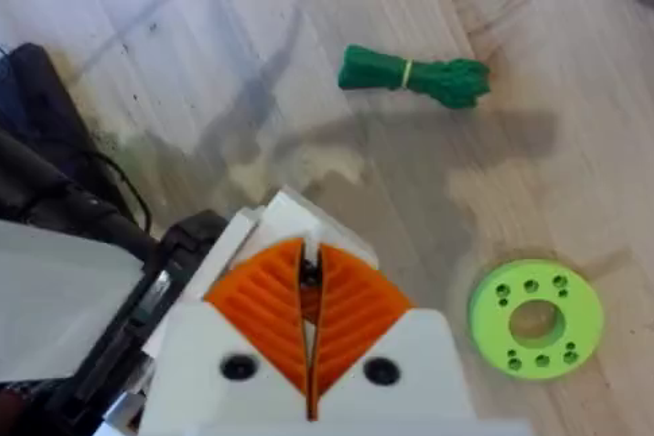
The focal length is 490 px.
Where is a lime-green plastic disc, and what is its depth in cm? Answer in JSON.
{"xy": [540, 357], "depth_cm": 36.5}
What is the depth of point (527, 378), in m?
0.378
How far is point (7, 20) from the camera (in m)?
0.388
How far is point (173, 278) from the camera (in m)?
0.201
